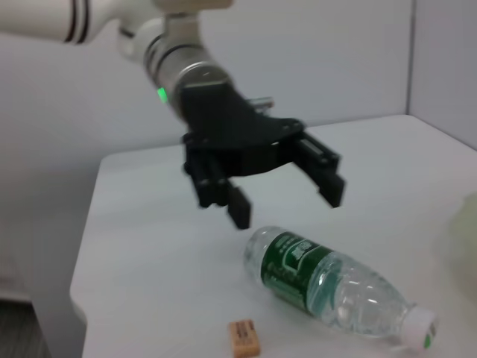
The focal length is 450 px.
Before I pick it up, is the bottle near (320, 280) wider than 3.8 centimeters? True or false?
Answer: True
